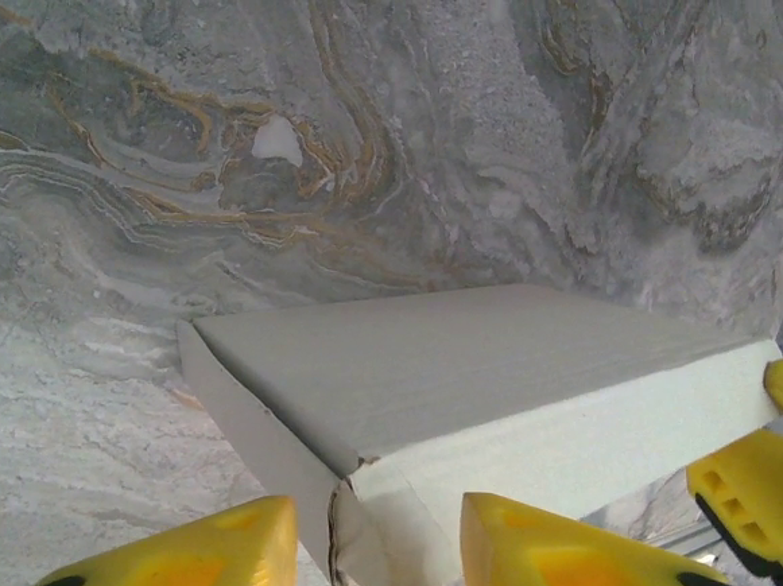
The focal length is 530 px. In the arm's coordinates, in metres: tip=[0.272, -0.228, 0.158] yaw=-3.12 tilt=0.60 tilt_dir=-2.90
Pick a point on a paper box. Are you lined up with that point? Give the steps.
Paper box: at (376, 410)
Spot straight below the gripper: (315, 462)
Offset right in the picture ≈ 0.021 m
Offset up in the picture ≈ 0.003 m
Picture right, in the arm's axes = (cos(yaw), sin(yaw)) = (cos(-3.12), sin(-3.12)) = (-1.000, -0.022)
Picture up, in the arm's axes = (-sin(yaw), cos(yaw)) = (0.022, -1.000)
Move = offset right · picture right + offset up · picture up = 0.021 · (-1.000, -0.022) + 0.003 · (0.022, -1.000) = (-0.021, -0.003) m
New position = tip + move = (0.272, -0.228) + (-0.021, -0.003) = (0.251, -0.231) m
Length of the move = √((-0.021)² + (-0.003)²) = 0.021 m
Lined up (within 0.02 m)? 0.021 ≥ 0.02, so no
